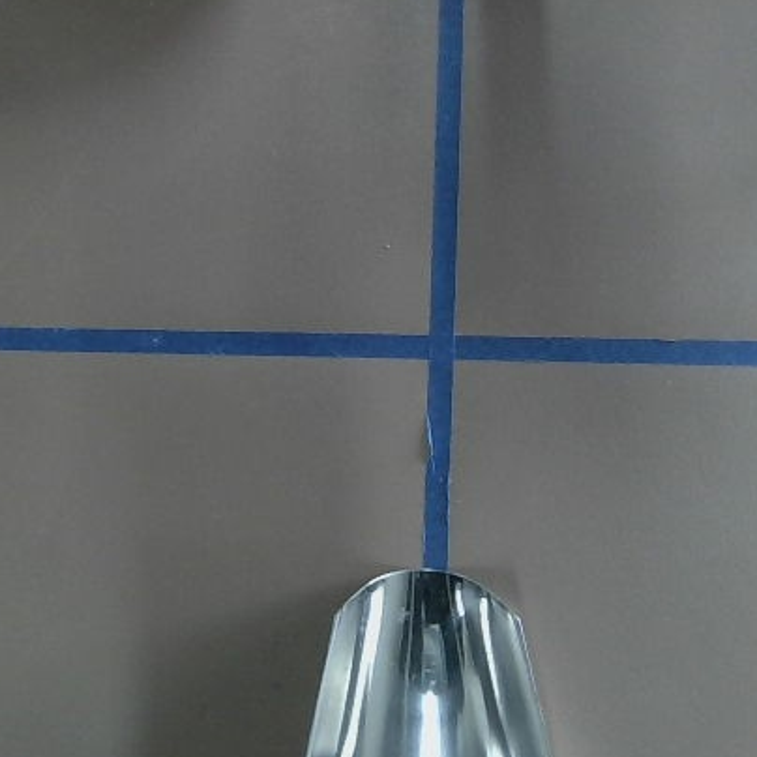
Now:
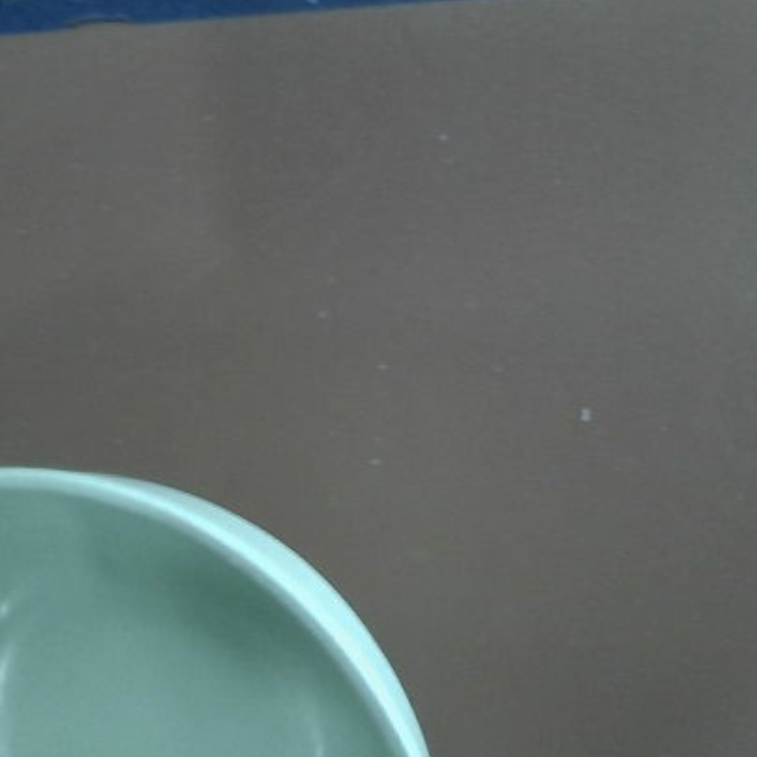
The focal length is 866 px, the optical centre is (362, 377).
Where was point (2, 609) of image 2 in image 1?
out of view
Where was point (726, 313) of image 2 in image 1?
out of view
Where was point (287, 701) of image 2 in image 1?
out of view
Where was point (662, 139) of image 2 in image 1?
out of view
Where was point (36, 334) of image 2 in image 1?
out of view
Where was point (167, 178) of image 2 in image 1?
out of view
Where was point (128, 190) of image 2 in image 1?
out of view
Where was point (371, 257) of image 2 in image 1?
out of view
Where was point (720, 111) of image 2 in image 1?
out of view
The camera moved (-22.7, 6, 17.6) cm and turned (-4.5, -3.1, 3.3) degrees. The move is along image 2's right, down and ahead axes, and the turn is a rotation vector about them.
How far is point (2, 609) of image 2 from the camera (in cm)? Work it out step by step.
In image 1: out of view, so can't triangulate
Depth by eye ≈ 19.3 cm
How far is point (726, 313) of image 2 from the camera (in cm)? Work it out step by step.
In image 1: out of view, so can't triangulate
Depth by eye ≈ 20.1 cm
